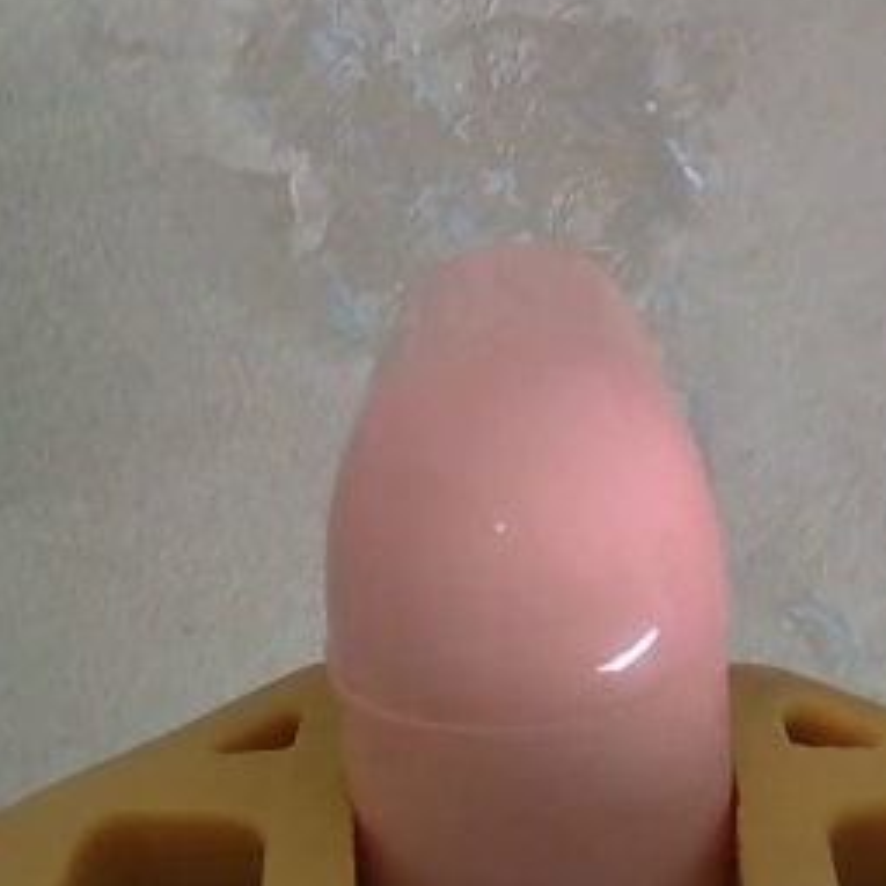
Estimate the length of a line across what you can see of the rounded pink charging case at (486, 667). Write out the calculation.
Physical span ~ 2.0 cm
Edges: (331, 671), (727, 661)
Span in the image = sqrt((727 - 331)**2 + (671 - 661)**2) = 396 px
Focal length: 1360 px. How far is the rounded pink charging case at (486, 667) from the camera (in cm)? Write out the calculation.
Distance = focal length * physical span / span in the image = 1360 * 2.0 / 396 = 6.9 cm
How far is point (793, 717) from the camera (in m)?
0.08
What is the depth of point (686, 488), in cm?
7.0
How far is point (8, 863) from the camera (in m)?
0.07
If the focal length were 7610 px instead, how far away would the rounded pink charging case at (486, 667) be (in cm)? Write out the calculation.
Distance = focal length * physical span / span in the image = 7610 * 2.0 / 396 = 38.4 cm
